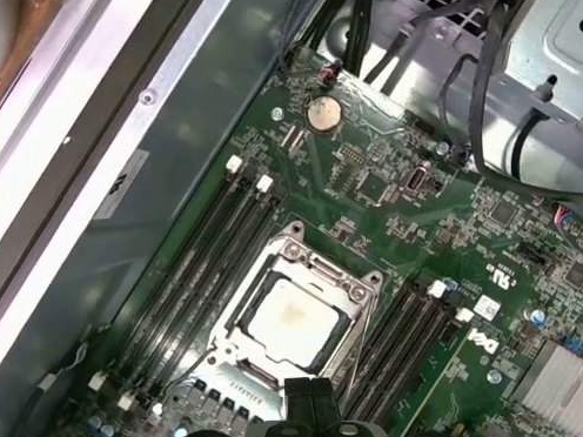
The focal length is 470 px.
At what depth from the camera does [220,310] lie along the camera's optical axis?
0.28 metres

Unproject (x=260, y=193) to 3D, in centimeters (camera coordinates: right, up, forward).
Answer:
(-1.8, 1.5, 26.8)

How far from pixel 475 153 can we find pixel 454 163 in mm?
29

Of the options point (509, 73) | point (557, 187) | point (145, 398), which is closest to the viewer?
point (509, 73)

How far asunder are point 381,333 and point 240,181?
122 mm

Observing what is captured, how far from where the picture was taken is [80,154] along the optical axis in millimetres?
128

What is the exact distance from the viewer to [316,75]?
0.916ft

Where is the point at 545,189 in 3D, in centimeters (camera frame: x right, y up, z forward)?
(14.8, 1.7, 27.2)

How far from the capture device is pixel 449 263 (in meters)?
0.28

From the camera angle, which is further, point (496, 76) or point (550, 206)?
point (550, 206)

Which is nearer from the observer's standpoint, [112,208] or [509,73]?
[112,208]

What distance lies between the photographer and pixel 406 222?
28.1 centimetres

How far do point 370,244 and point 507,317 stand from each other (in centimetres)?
9.3

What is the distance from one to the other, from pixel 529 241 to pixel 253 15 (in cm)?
20.7

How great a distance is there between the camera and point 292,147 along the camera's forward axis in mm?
280

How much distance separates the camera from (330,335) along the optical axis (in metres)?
0.28

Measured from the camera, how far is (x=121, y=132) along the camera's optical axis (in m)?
0.13

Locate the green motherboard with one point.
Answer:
(521, 267)
